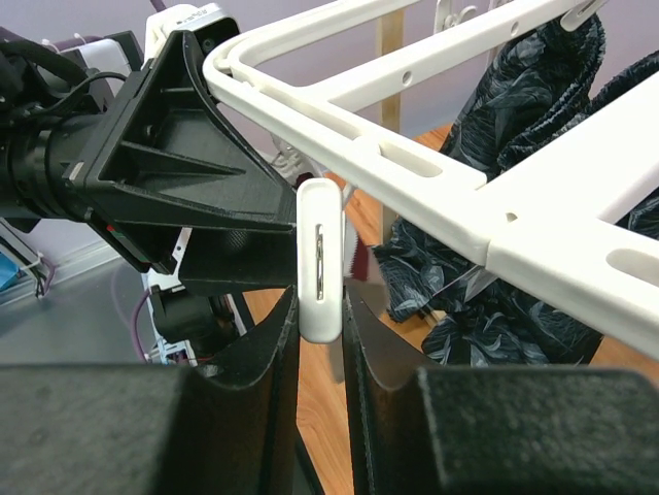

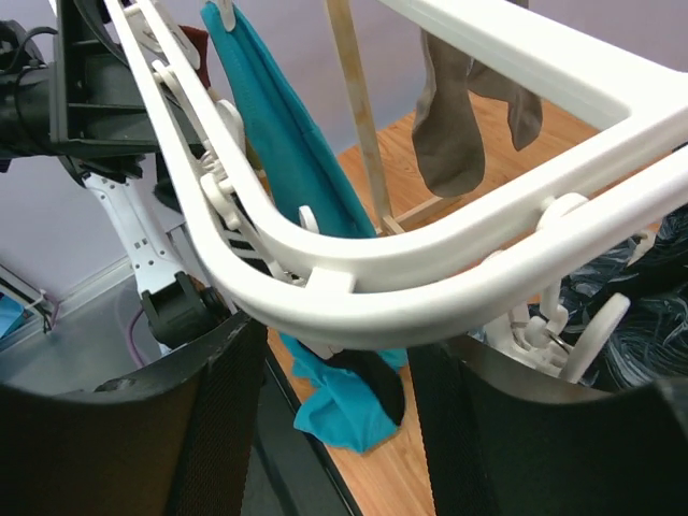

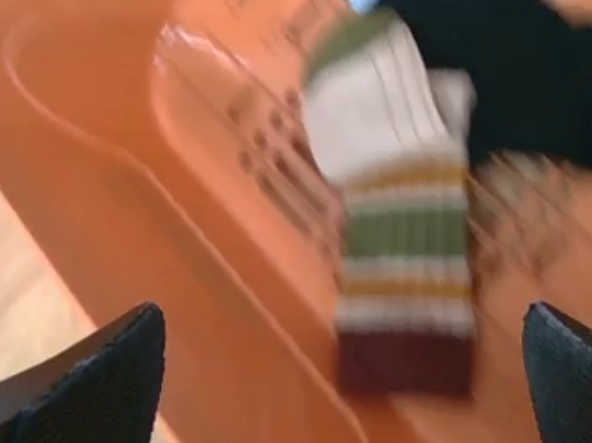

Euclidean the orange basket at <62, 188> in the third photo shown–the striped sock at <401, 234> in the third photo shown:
17.0 centimeters
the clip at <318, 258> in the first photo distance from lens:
12.5 centimeters
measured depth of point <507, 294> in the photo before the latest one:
7.8 centimeters
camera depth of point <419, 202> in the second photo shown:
69.4 centimeters
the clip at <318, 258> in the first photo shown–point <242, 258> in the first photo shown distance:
7.9 centimeters
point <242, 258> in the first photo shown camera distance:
19.5 centimeters
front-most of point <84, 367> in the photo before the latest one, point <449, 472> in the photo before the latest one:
point <449, 472> in the photo before the latest one
